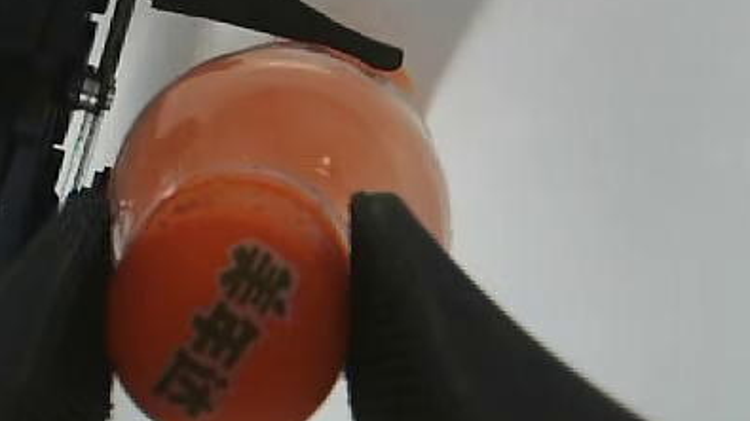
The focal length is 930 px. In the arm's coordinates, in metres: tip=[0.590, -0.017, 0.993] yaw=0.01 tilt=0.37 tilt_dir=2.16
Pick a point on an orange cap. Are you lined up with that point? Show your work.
Orange cap: at (228, 302)
Spot straight below the gripper: (234, 268)
Error right in the image ~ 0.003 m
Error up in the image ~ 0.001 m
Image right, in the arm's axes = (cos(yaw), sin(yaw)) = (cos(0.01), sin(0.01)) = (1.000, 0.010)
Image up, in the arm's axes = (-sin(yaw), cos(yaw)) = (-0.010, 1.000)
Move = error right * image right + error up * image up = 0.003 * (1.000, 0.010) + 0.001 * (-0.010, 1.000) = (0.003, 0.001) m
Goal = tip + move = (0.590, -0.017) + (0.003, 0.001) = (0.593, -0.016) m
Length of the move = sqrt(0.003**2 + 0.001**2) = 0.003 m
Lined up (within 0.02 m)? 0.003 < 0.02, so yes
